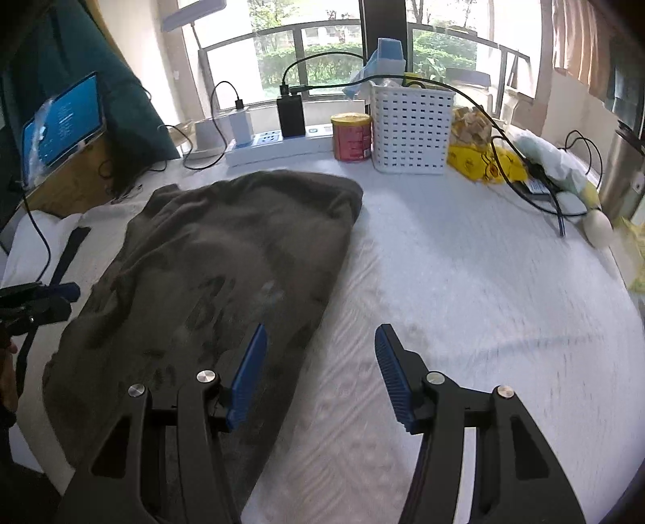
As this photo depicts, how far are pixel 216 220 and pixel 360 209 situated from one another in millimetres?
146

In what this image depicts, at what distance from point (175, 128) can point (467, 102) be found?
0.54 metres

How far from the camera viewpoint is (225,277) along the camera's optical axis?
183 mm

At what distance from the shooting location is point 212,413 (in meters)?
0.06

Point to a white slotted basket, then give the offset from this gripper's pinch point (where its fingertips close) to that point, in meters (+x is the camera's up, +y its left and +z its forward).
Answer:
(411, 129), offset (0.188, -0.101, 0.101)

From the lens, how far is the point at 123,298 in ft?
0.57

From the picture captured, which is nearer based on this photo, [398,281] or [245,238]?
[398,281]

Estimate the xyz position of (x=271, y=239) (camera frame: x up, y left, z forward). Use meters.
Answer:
(0.023, 0.041, 0.207)

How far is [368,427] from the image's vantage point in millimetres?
113

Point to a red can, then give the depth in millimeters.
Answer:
(351, 137), 281 millimeters

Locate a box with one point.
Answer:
(75, 176)

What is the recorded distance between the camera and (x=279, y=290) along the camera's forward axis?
170 millimetres

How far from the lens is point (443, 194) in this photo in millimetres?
238

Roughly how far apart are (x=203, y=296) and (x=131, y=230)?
0.536 ft

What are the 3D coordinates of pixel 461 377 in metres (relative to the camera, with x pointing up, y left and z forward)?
(-0.068, -0.087, 0.122)

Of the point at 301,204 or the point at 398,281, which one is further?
the point at 301,204

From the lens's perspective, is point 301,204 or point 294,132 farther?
point 294,132

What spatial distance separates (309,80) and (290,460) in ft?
6.18

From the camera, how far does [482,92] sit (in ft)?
0.63

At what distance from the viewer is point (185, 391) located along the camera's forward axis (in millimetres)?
65

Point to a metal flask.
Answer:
[621, 177]
